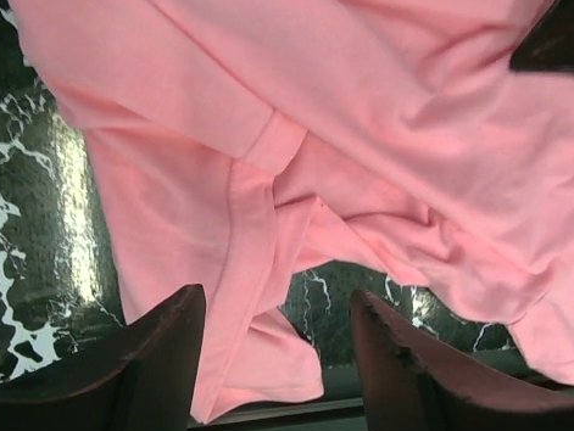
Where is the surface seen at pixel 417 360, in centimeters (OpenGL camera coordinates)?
(2.4, -2.7, -8.7)

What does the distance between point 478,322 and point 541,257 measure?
0.218 ft

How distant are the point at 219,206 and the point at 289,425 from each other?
177 millimetres

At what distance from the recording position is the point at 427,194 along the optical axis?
0.954ft

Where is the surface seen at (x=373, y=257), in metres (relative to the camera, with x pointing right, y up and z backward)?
(0.054, -0.027, -0.298)

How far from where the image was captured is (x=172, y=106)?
0.245 m

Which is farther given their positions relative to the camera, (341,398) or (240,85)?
(341,398)

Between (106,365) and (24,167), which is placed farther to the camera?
(24,167)

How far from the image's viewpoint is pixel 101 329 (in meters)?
0.289

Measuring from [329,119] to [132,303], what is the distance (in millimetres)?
152

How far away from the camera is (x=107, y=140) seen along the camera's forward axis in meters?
0.244

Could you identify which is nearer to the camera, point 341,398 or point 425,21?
point 425,21

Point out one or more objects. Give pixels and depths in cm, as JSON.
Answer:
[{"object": "pink shirt", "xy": [379, 123], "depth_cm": 27.9}]

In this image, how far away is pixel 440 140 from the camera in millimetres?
295

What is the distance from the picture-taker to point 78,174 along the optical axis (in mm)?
265

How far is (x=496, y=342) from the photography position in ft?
1.181

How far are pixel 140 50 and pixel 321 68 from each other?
0.315ft

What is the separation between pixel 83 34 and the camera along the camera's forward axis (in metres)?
0.231
